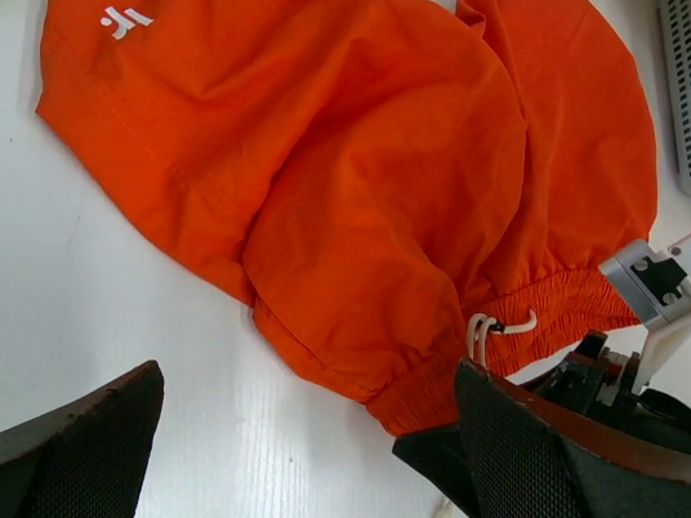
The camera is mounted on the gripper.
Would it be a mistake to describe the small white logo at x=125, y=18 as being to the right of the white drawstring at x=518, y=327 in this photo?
yes

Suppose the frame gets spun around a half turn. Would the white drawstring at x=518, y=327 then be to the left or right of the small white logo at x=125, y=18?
left

